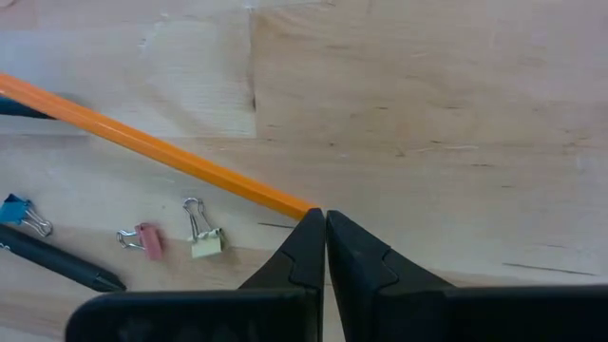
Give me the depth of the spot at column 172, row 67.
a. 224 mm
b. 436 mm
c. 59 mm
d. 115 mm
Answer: d
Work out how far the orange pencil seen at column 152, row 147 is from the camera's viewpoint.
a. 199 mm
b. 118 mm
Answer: b
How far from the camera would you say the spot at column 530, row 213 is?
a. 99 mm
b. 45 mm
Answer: a
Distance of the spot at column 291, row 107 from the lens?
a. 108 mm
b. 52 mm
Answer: a
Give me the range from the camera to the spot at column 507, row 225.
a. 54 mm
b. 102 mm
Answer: b
